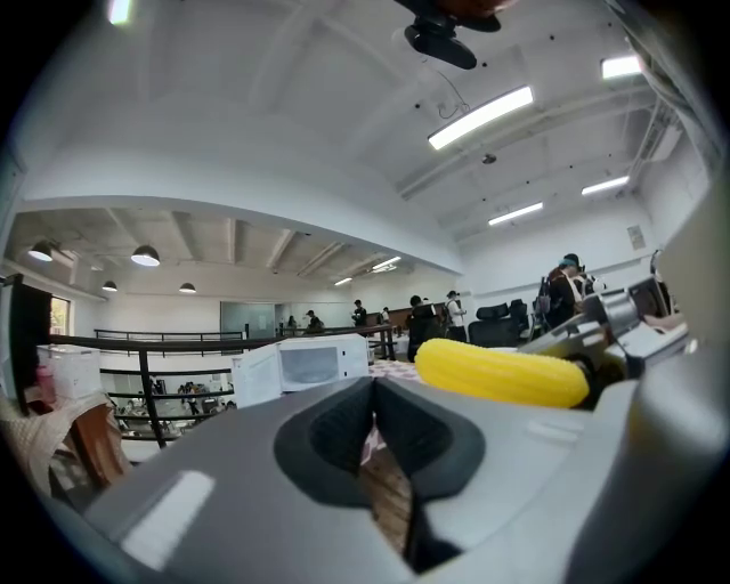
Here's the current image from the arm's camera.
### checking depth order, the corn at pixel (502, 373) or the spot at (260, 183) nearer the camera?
The corn at pixel (502, 373).

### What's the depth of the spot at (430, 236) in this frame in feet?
11.9 ft.

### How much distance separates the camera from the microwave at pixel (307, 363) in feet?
2.6 ft.

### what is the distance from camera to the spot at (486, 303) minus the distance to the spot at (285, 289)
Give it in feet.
-4.3 ft.

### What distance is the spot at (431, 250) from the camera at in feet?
11.6 ft.

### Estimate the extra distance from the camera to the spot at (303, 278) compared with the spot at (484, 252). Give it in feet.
5.6 ft.

